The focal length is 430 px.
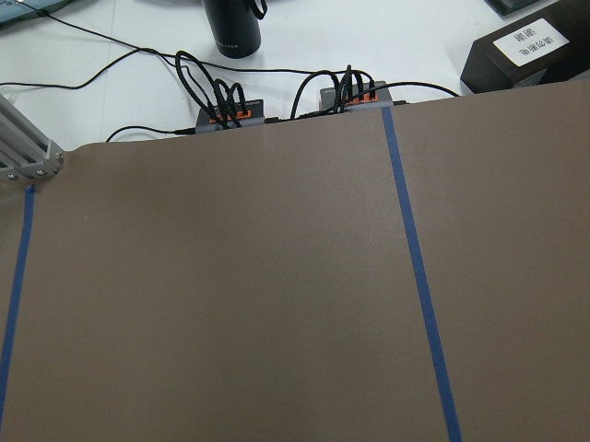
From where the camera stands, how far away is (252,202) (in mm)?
443

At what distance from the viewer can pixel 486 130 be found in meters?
0.450

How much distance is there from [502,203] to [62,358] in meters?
0.447

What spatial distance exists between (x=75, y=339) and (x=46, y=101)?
43.8 cm

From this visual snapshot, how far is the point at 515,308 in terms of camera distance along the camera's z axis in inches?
14.83

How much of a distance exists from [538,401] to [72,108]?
0.703m

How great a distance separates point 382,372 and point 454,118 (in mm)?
277

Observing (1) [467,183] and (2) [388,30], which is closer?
(1) [467,183]

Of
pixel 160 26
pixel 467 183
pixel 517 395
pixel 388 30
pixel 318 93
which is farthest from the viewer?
pixel 160 26

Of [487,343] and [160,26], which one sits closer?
[487,343]

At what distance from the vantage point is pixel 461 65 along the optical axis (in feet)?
2.021

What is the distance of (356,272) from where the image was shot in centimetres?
40.4

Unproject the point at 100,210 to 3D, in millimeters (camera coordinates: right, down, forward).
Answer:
(-209, -10, 455)

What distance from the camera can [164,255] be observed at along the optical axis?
1.405ft

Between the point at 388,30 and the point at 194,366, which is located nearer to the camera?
the point at 194,366

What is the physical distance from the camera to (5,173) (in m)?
0.464

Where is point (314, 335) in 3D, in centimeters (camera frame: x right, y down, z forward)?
(1.8, 10.5, 38.4)

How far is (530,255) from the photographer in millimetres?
394

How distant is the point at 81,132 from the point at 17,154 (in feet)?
0.683

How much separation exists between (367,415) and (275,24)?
58.8 cm

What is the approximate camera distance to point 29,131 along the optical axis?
0.433 meters

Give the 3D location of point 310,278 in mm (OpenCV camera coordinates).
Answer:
(14, 56, 405)

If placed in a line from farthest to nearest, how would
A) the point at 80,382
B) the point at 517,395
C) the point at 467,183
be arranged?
the point at 467,183 > the point at 80,382 > the point at 517,395
